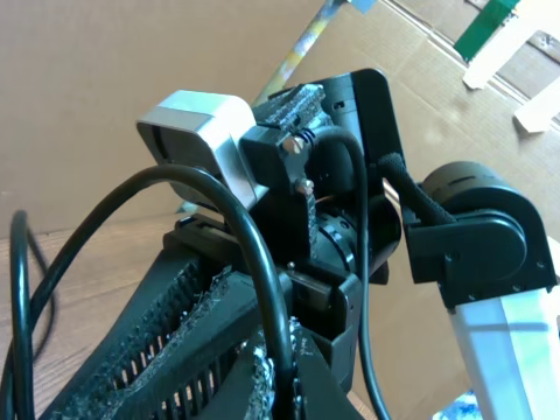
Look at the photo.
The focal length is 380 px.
Input: how far is the spot at pixel 260,93 from the spot at pixel 378,106 in real life
Use cm. Digits only.
Output: 76.7
Input: What's the distance to the spot at pixel 44,392 from the camera position (cm)? Digits only.
Output: 54.1
Input: Report the depth value at the spot at pixel 525,104. Use cm. Digits only.
Output: 73.2
Input: What's the z-distance of the spot at pixel 139,33 from the camera (cm)? Digits only.
Output: 58.7
Input: From the camera, how far is the spot at pixel 309,126 (cm)? Digits only.
Output: 14.8
Input: i need the depth for the spot at pixel 260,93
Use cm. Digits only.
Output: 93.3
